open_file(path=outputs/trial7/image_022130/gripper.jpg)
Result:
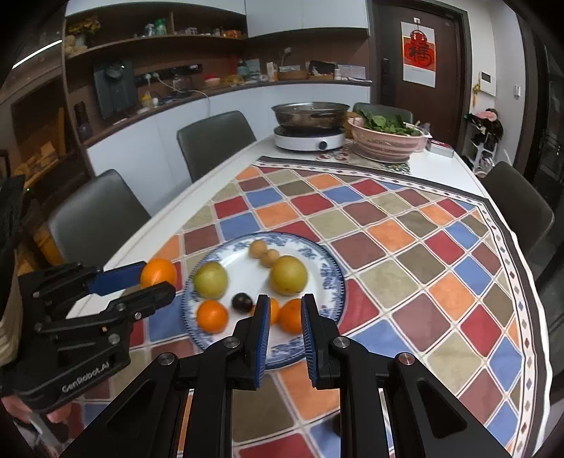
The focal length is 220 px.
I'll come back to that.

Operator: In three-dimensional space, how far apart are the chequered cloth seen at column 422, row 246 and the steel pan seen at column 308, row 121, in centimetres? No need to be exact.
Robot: 48 cm
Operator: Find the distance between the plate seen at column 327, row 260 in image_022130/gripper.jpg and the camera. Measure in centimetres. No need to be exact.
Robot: 30 cm
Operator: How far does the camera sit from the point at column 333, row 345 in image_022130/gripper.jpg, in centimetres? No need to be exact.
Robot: 7 cm
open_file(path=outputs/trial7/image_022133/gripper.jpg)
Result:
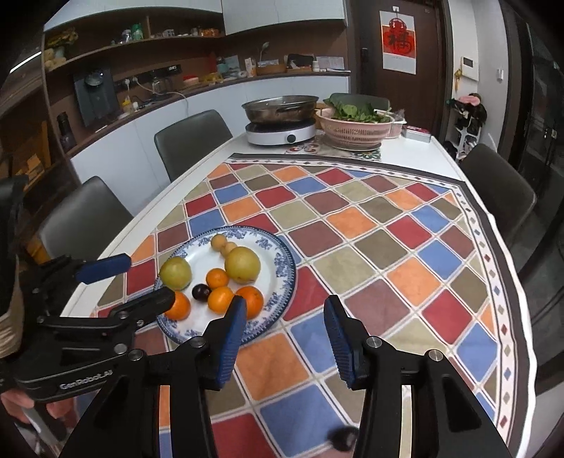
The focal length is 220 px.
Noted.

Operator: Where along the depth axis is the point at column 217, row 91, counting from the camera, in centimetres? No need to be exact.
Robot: 123 cm
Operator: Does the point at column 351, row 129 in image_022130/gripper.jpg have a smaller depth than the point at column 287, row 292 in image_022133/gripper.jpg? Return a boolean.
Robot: false
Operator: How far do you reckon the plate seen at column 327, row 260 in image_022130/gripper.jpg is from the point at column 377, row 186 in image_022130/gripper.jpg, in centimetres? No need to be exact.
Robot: 28 cm
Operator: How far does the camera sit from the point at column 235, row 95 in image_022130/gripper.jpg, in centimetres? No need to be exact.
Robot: 124 cm
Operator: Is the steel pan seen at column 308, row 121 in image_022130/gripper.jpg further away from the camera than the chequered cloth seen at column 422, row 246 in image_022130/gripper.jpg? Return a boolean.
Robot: true
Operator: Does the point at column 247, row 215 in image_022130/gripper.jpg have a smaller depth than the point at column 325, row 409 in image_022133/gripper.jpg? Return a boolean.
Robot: false
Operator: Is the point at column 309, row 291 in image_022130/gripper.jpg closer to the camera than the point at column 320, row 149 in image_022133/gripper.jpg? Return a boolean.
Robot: true
